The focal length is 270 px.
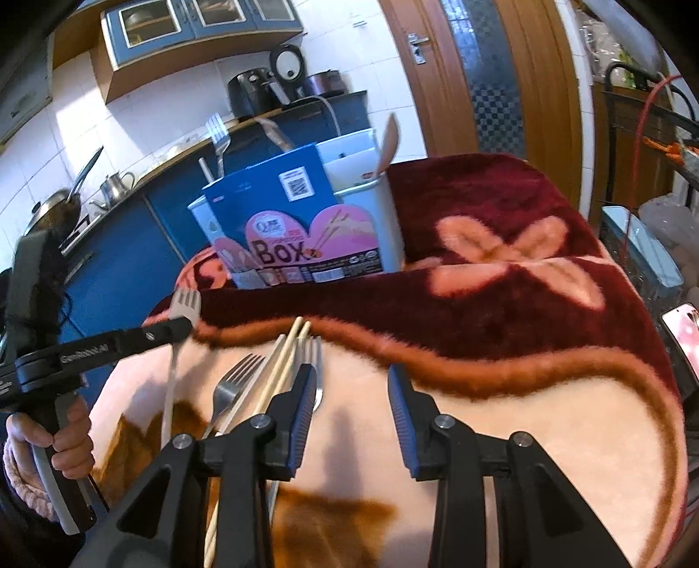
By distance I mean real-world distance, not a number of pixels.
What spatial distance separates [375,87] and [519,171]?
4.172ft

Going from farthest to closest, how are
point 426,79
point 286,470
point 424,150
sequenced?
1. point 424,150
2. point 426,79
3. point 286,470

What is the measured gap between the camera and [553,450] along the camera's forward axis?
87 millimetres

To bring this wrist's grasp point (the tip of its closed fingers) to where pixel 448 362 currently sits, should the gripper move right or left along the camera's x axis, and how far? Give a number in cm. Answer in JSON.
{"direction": "right", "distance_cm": 5.5}

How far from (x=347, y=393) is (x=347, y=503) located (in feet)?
0.213

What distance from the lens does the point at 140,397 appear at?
8.01 inches

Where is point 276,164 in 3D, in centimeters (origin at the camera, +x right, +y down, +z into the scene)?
(-5.3, -10.0, 16.9)

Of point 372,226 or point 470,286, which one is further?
point 372,226

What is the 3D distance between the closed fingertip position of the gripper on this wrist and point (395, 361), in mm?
39

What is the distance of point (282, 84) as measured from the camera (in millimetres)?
1035

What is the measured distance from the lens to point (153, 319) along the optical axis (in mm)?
310

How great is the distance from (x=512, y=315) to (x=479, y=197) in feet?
0.607

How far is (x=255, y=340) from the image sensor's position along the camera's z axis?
21.0 centimetres

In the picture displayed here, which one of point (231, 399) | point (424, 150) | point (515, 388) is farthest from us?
point (424, 150)

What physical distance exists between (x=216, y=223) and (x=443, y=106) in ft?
4.340

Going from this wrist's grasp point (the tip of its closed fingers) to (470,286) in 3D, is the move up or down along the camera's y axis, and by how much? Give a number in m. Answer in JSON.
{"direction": "up", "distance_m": 0.049}

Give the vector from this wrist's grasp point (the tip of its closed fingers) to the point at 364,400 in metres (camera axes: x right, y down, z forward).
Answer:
(0.007, 0.018, 0.016)

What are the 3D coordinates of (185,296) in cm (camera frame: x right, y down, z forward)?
(-14.1, -0.6, 19.9)

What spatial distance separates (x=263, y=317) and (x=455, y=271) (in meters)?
0.164

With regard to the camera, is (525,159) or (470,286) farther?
(525,159)

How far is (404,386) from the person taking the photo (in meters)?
0.101

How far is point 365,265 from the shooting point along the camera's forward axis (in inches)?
8.78

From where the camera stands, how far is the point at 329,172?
0.226m

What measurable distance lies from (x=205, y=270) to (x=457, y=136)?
4.328 ft

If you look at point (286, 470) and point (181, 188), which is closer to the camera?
point (286, 470)

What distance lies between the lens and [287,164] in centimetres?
16.8

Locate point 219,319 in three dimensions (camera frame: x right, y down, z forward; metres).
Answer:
(-0.132, 0.016, 0.249)
